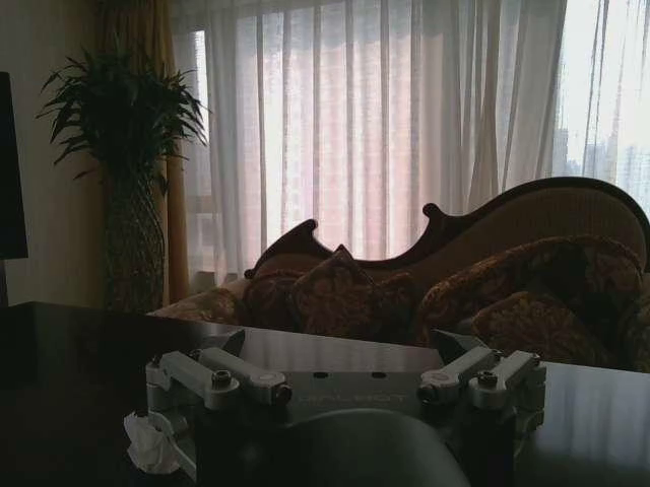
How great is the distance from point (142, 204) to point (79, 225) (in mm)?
901

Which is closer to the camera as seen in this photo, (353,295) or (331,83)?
(353,295)

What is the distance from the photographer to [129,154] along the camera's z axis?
6.306 ft

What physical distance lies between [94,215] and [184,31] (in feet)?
4.50

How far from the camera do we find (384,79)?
2237mm

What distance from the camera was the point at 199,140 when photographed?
262.7cm

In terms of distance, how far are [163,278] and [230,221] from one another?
2.141ft

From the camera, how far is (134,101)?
1699 millimetres

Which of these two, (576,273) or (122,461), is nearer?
(122,461)

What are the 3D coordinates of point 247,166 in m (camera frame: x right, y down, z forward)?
(-0.478, -0.513, 2.568)

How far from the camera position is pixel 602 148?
197.9 cm

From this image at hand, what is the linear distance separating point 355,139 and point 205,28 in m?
1.25

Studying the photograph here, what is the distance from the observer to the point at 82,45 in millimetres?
2519

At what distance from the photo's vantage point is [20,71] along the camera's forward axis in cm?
220.3

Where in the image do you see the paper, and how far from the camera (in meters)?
[153, 444], 0.289 meters

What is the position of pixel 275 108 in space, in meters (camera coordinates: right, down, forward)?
(-0.283, -0.859, 2.460)

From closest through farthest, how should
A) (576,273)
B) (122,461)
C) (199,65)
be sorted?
(122,461) < (576,273) < (199,65)

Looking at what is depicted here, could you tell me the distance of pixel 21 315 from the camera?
666mm
